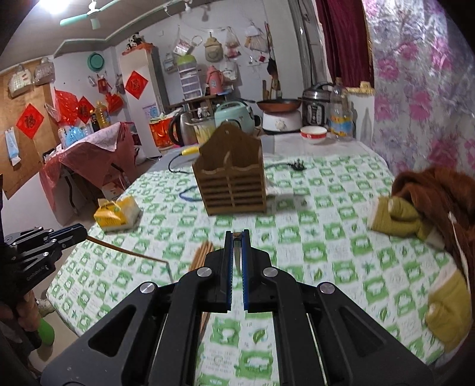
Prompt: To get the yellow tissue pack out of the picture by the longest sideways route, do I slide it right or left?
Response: right

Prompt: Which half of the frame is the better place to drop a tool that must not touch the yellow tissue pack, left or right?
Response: right

